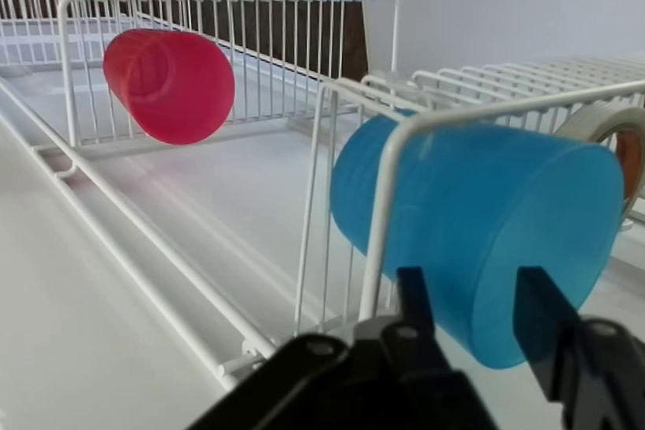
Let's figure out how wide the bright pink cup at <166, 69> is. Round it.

~9 cm.

